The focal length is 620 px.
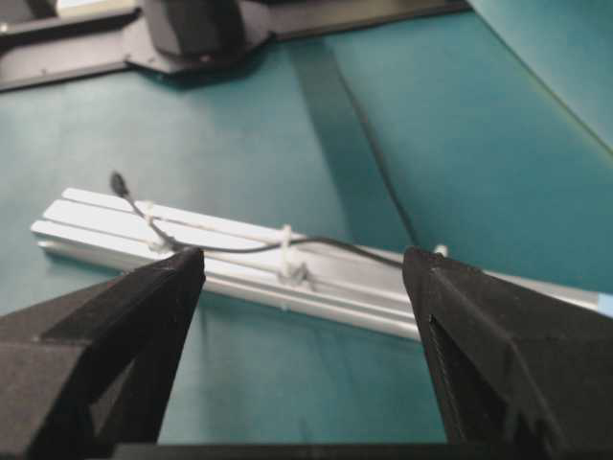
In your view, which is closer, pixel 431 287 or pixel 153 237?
pixel 431 287

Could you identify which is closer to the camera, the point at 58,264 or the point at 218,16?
the point at 58,264

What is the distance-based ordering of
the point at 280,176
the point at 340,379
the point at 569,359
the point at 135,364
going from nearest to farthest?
the point at 569,359
the point at 135,364
the point at 340,379
the point at 280,176

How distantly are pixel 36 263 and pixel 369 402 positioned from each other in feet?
1.076

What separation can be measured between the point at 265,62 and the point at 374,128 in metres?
0.198

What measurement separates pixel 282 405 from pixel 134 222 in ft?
0.732

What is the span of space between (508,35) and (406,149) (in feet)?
0.820

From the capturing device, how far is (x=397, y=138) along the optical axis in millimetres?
644

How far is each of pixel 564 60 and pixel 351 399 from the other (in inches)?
18.19

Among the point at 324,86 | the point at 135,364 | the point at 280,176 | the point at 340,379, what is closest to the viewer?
the point at 135,364

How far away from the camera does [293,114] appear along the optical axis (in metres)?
0.690

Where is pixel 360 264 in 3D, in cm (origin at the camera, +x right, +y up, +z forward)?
(4.6, -2.0, 49.5)

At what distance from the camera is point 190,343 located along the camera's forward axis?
1.593ft

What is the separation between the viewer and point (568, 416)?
0.077 m

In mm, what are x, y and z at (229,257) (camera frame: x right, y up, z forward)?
(-61, -15, 514)

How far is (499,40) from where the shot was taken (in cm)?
76.5

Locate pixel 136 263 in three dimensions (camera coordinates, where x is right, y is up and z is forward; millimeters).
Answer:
(-144, -21, 540)

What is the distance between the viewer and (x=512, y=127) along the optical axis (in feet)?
2.095

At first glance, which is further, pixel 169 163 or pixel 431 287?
pixel 169 163

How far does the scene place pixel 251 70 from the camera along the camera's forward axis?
0.766 m

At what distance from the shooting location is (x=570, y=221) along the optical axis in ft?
1.762

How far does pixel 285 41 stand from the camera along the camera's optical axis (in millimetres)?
809
